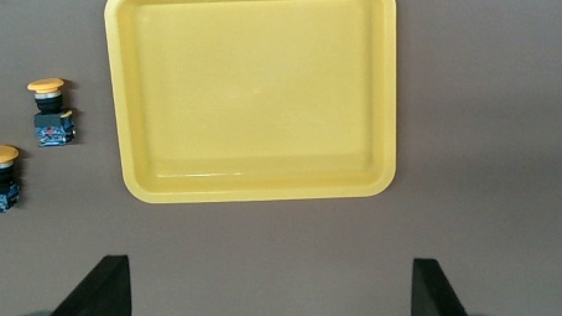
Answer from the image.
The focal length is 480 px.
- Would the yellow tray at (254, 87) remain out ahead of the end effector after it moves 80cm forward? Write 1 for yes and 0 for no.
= 0
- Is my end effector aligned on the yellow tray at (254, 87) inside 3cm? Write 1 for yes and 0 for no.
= 0
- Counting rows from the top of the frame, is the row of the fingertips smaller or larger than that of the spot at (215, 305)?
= smaller
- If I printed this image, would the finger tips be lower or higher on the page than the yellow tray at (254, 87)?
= lower
